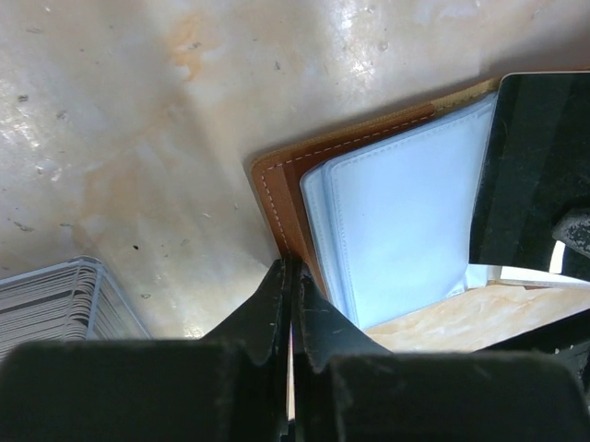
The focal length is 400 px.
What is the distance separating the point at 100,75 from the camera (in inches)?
3.76

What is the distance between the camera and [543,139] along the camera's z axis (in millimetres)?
129

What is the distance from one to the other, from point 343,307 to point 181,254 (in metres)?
0.068

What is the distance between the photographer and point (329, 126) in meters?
0.120

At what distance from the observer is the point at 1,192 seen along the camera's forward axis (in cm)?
10.7

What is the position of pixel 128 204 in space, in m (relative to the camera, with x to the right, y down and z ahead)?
(-0.050, -0.005, 0.119)

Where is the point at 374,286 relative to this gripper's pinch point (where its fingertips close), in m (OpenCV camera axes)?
(0.034, 0.007, 0.010)

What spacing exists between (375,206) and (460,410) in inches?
4.26

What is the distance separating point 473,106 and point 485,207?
42mm

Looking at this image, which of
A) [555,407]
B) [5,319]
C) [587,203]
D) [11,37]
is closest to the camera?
[555,407]

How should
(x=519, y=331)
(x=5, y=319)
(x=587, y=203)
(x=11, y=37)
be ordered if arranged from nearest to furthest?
(x=11, y=37) → (x=5, y=319) → (x=587, y=203) → (x=519, y=331)

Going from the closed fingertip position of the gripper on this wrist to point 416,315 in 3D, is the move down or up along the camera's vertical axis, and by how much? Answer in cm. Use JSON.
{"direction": "down", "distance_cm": 2.7}

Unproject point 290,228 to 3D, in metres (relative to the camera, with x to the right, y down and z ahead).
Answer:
(-0.001, 0.003, 0.137)

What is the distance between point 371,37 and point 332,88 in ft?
0.054

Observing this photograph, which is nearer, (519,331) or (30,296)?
(30,296)

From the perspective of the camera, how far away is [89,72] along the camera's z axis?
9.5 centimetres

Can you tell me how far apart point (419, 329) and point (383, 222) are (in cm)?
9.0

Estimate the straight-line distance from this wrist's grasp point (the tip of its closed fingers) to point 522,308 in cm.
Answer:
14.5

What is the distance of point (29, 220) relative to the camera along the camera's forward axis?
0.114 meters

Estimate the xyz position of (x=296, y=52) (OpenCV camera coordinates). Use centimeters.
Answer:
(0.0, -4.4, 10.3)

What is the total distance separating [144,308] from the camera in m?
0.147

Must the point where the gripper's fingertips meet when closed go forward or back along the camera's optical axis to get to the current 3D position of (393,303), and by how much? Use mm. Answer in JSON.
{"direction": "forward", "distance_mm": 21}

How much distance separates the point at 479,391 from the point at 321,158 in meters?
0.097

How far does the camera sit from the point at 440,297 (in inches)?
6.97

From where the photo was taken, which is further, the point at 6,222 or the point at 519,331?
the point at 519,331

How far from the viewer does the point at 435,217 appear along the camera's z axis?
0.481 ft
